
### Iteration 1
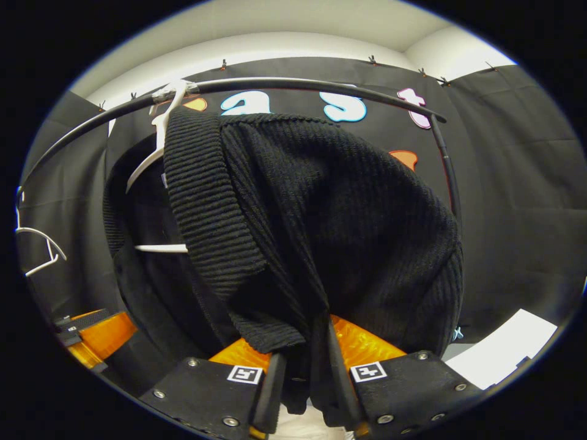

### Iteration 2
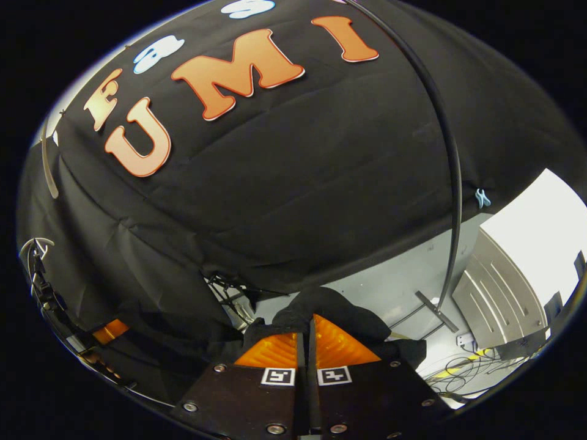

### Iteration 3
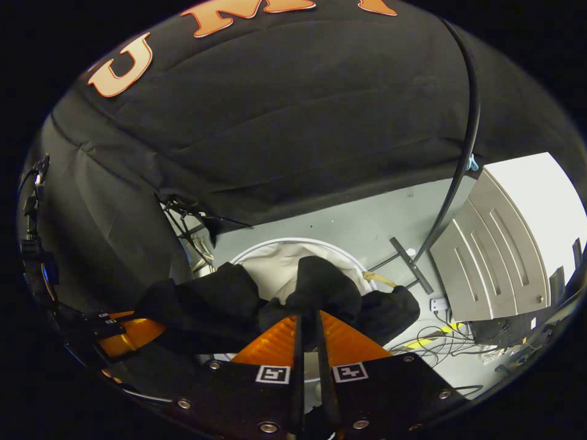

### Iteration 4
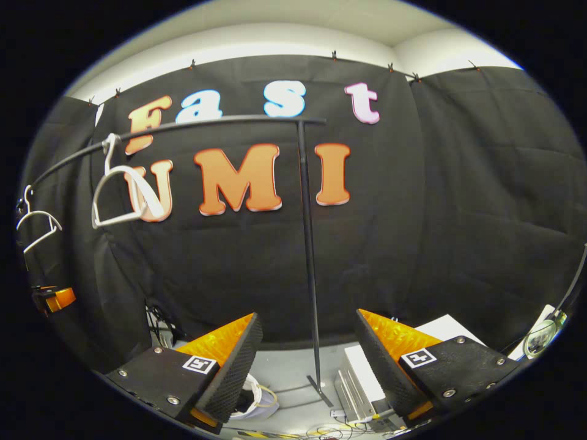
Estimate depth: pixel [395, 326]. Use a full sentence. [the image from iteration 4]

Pixel [395, 326] appears at a camera distance of 9.5 cm.

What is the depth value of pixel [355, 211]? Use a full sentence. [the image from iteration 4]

The camera depth at pixel [355, 211] is 92.9 cm.

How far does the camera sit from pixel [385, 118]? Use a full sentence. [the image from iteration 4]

From where the picture was taken, pixel [385, 118] is about 85.1 cm away.

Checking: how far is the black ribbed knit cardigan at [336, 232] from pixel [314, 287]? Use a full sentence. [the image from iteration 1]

In the real scene, the black ribbed knit cardigan at [336, 232] and pixel [314, 287] are separated by 3.8 cm, point to point.

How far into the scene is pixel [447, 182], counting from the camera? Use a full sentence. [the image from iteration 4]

The distance between the camera and pixel [447, 182] comes out to 90.2 cm.

